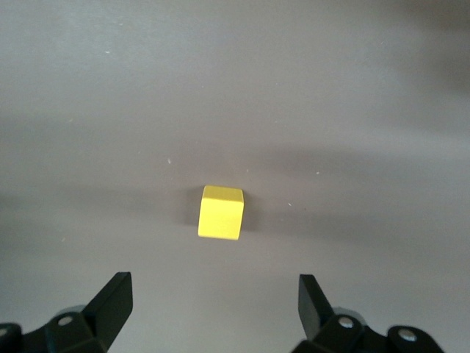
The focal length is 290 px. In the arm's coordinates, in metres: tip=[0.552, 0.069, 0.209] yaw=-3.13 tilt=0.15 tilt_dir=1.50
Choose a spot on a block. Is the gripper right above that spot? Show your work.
Block: at (221, 212)
Spot straight below the gripper: (228, 179)
Offset right in the image ~ -0.008 m
Offset up in the image ~ -0.027 m
Image right, in the arm's axes = (cos(yaw), sin(yaw)) = (cos(-3.13), sin(-3.13)) = (-1.000, -0.012)
Image up, in the arm's axes = (-sin(yaw), cos(yaw)) = (0.012, -1.000)
Move = offset right * image right + offset up * image up = -0.008 * (-1.000, -0.012) + (-0.027) * (0.012, -1.000) = (0.008, 0.027) m
New position = tip + move = (0.552, 0.069) + (0.008, 0.027) = (0.560, 0.096) m
Length of the move = sqrt(0.008**2 + 0.027**2) = 0.028 m
Lined up (within 0.02 m)? 0.028 >= 0.02, so no
